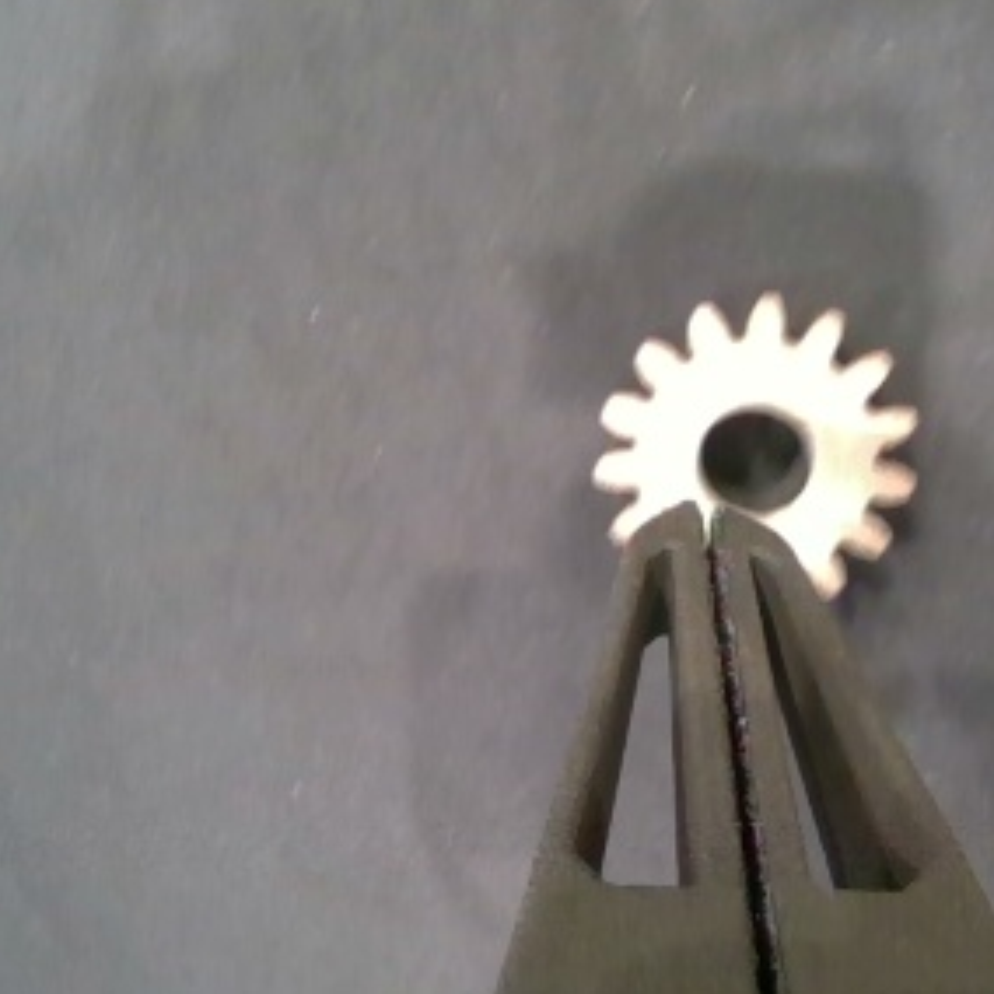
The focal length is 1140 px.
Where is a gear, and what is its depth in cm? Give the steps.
Position in the image: (757, 435)
Opposite edges: (613, 396), (911, 474)
Size in the image = √((911 - 613)² + (474 - 396)²) = 308 px
Actual size ≈ 4.6 cm
Depth = focal length · actual size / size in the image = 1140 · 4.6 / 308 = 17.0 cm
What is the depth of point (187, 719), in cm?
19.3
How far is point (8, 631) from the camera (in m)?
0.19
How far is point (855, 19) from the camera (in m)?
0.16
